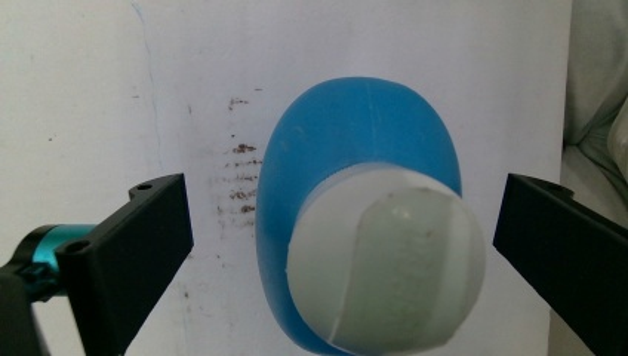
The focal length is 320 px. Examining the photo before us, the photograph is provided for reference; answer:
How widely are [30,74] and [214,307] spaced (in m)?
0.216

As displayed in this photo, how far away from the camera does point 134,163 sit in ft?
0.779

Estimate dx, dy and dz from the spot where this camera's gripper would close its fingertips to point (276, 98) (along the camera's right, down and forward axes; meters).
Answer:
(-0.037, -0.065, 0.119)

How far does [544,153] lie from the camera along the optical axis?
242 millimetres

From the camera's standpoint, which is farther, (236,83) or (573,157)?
(573,157)

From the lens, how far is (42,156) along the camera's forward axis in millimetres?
235

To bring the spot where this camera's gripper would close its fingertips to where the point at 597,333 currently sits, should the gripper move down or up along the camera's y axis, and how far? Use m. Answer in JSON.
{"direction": "down", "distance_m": 0.025}

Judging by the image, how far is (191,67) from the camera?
0.750 ft

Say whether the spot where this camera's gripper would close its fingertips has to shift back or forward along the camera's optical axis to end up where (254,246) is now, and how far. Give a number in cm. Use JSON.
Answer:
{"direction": "forward", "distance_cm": 13.5}

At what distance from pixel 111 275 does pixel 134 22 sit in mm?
223

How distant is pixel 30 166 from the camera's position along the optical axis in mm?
236

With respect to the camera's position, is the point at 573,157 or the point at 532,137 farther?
the point at 573,157

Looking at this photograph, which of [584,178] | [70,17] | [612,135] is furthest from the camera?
[584,178]

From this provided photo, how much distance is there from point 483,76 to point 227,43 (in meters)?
0.186

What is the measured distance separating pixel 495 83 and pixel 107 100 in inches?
11.11

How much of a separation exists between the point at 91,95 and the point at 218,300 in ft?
0.589

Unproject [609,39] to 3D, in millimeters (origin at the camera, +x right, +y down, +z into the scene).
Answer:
(309, -145, 335)

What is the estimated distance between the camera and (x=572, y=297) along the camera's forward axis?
0.072m

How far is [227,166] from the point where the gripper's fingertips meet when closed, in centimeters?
14.7

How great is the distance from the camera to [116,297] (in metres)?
0.064

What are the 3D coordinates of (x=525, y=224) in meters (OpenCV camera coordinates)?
(0.058, 0.013, 0.088)

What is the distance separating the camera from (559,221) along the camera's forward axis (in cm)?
7.6

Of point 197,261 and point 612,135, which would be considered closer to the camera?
point 197,261

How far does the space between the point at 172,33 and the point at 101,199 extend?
0.438 feet

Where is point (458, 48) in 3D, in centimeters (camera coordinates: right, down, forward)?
(10.3, -9.3, 22.9)

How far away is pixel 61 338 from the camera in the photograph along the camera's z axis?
0.257m

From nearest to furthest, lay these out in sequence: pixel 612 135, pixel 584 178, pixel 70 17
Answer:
pixel 70 17
pixel 612 135
pixel 584 178
